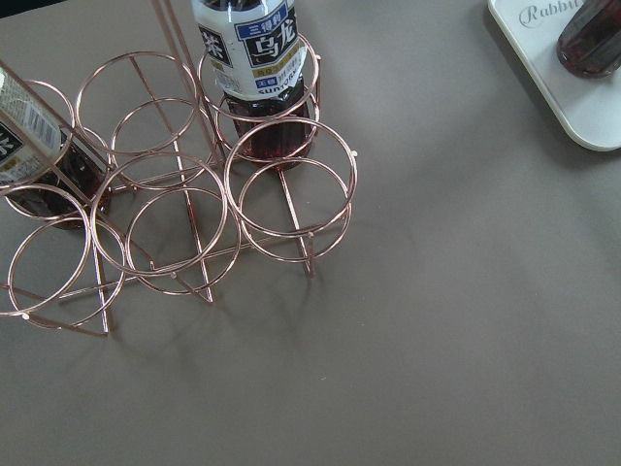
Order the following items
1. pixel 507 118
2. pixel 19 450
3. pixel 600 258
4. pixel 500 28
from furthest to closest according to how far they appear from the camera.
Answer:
pixel 500 28, pixel 507 118, pixel 600 258, pixel 19 450

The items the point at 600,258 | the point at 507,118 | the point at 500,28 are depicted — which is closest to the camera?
the point at 600,258

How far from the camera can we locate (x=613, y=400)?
357mm

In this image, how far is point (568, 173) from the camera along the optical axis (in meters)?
0.423

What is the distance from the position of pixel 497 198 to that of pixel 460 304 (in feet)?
0.352

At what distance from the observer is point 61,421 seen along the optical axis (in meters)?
0.355

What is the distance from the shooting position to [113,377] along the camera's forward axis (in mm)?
365

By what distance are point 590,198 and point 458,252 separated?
13.7cm

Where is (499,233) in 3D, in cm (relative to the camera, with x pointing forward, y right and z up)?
(40.4, 16.8, 0.2)

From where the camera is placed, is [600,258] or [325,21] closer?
[600,258]

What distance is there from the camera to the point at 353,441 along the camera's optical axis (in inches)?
13.74

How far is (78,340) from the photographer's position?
14.77 inches

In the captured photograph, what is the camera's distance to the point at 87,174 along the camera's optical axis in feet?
1.185

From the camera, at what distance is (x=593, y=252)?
0.397 meters

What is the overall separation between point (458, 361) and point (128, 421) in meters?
0.267

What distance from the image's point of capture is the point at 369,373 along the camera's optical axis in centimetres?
36.5

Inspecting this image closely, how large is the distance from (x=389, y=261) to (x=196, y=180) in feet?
0.637

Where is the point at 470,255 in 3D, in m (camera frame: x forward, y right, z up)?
(0.397, 0.140, -0.018)

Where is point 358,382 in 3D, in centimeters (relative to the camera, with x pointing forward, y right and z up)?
(36.3, 3.8, -11.8)

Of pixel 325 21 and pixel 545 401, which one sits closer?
pixel 545 401

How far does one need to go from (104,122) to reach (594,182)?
0.472 metres

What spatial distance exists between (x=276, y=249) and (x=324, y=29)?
0.249 meters

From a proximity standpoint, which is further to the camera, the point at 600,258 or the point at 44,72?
the point at 44,72
